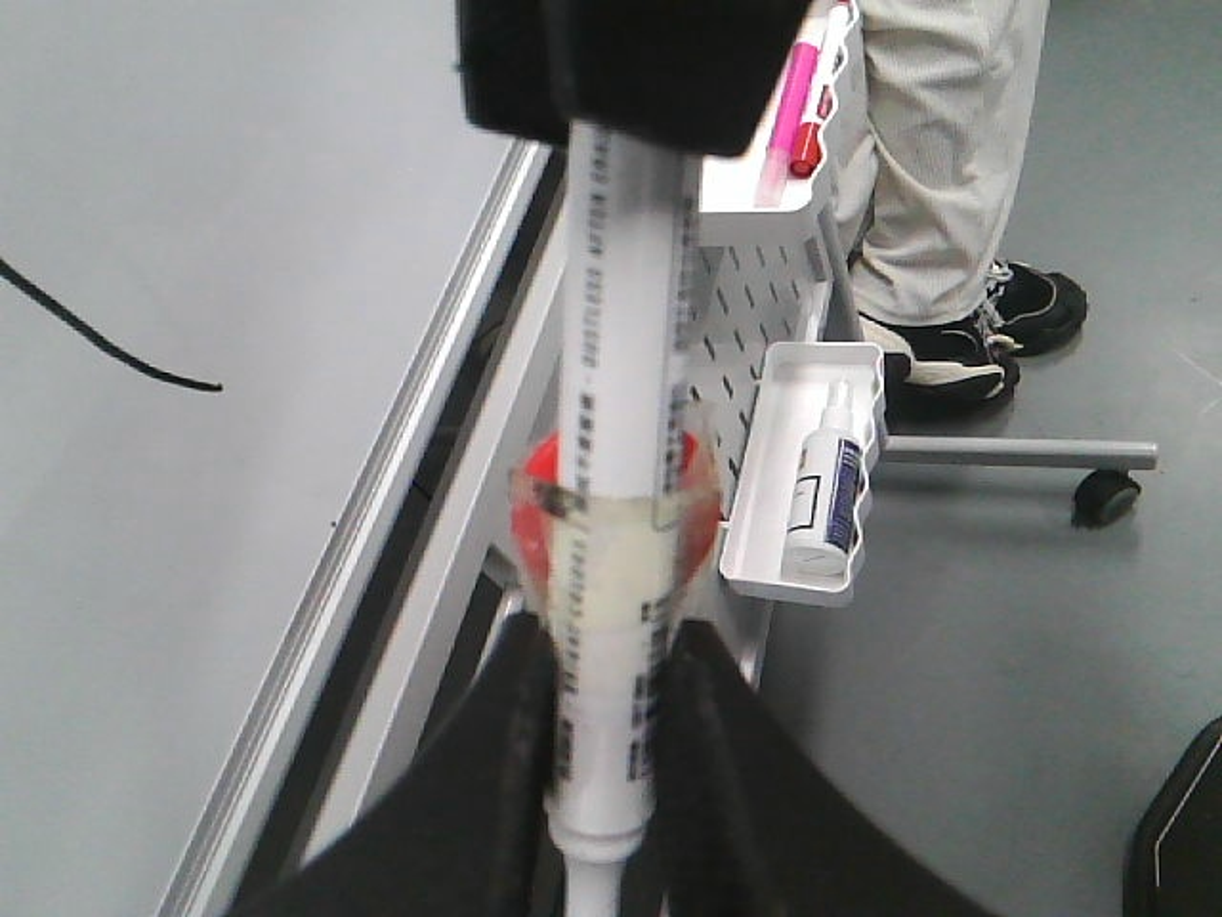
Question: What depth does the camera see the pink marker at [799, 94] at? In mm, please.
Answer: 559 millimeters from the camera.

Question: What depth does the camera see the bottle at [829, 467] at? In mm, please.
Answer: 625 millimeters from the camera.

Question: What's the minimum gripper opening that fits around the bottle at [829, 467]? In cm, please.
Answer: That'd be about 3.9 centimeters.

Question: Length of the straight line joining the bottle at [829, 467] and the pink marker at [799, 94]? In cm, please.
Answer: Around 23.5 centimeters.

